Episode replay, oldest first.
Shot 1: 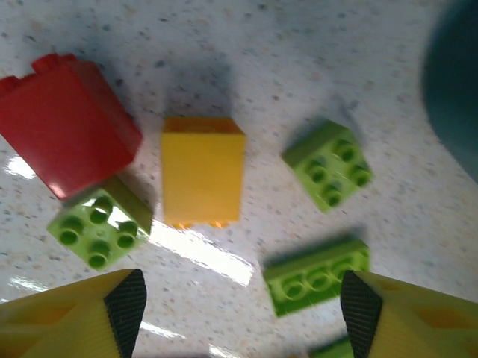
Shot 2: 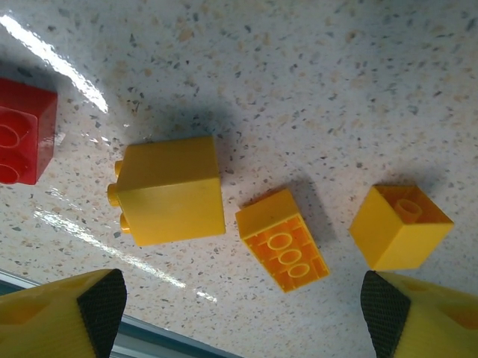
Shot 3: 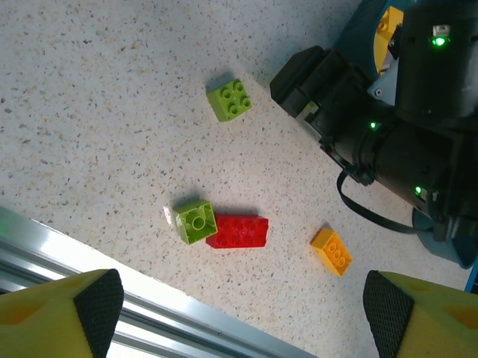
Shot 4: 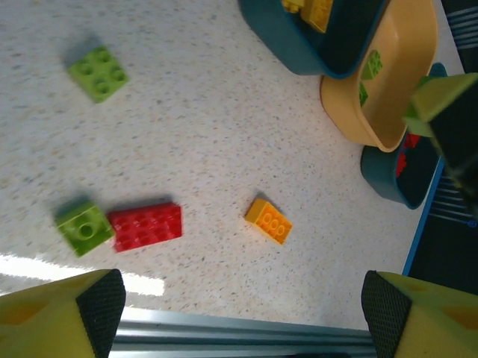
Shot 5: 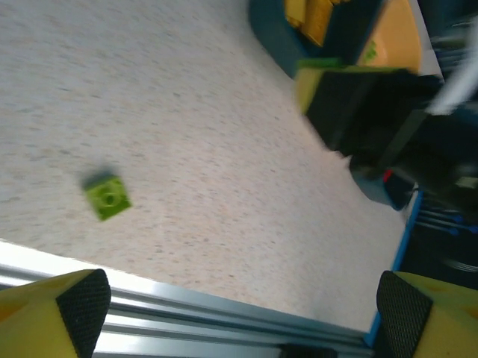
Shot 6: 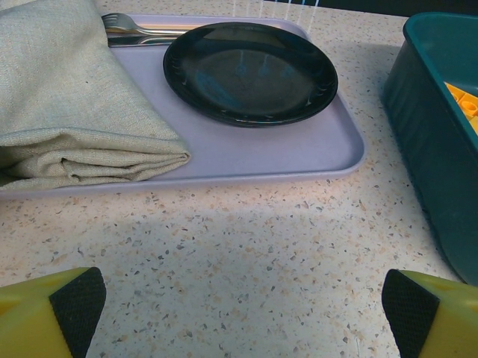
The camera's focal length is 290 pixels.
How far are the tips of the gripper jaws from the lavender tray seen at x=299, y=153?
14.4 centimetres.
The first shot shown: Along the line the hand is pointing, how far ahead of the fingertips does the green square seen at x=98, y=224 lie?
3.0 centimetres.
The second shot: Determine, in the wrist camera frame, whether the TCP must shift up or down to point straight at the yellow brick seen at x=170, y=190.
Up.
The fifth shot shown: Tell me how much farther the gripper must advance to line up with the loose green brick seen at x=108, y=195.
15.7 centimetres.
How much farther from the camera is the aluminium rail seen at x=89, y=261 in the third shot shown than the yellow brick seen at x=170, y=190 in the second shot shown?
13.6 centimetres.
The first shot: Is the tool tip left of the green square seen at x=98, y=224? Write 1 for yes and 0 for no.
0
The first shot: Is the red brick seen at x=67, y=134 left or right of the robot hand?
Left.
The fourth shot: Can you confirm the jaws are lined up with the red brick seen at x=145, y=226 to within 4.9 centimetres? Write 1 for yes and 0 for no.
0
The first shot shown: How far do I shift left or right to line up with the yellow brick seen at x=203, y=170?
Left: 1.5 centimetres.
